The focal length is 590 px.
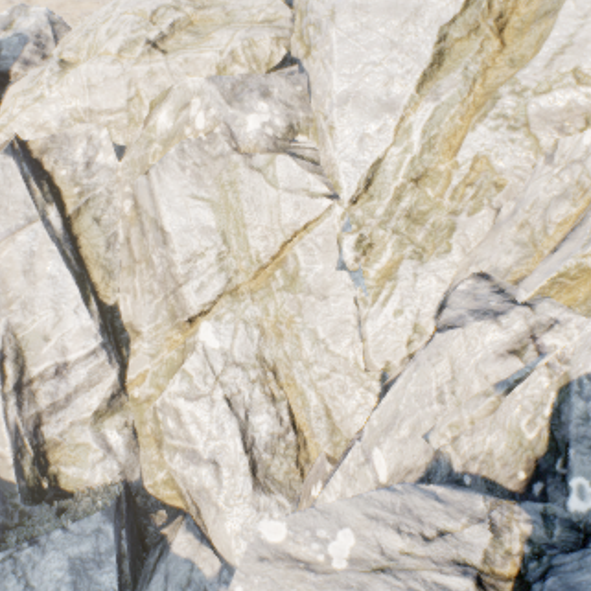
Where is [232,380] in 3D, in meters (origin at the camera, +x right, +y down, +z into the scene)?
(-1.80, 2.31, 16.49)

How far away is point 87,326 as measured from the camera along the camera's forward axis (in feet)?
65.2

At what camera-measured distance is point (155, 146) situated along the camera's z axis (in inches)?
788

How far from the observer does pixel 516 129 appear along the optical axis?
47.1 ft

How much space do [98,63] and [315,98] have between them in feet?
30.5

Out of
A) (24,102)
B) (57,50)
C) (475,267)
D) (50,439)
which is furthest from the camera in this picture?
(57,50)

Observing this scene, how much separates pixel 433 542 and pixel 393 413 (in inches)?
162

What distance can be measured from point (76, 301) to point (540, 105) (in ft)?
50.4

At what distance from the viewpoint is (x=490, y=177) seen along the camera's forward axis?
14243 mm

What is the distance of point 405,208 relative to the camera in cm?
1506

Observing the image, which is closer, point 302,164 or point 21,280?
point 302,164

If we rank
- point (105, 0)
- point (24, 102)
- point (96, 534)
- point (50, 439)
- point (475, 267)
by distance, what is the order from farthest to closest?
point (105, 0), point (24, 102), point (50, 439), point (96, 534), point (475, 267)

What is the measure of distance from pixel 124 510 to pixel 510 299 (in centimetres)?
1348

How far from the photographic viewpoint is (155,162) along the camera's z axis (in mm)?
19998

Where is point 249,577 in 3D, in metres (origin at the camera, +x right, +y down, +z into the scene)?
(-0.61, 3.48, 7.56)

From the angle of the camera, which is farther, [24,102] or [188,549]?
[24,102]

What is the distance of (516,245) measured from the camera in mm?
12676

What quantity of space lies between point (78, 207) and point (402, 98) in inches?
496

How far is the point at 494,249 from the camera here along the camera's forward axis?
13059 mm

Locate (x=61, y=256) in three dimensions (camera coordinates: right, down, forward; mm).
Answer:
(-8386, -1415, 20316)

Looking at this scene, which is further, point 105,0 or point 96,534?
point 105,0

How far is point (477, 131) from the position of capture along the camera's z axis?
14.7m

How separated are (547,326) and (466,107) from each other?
757cm
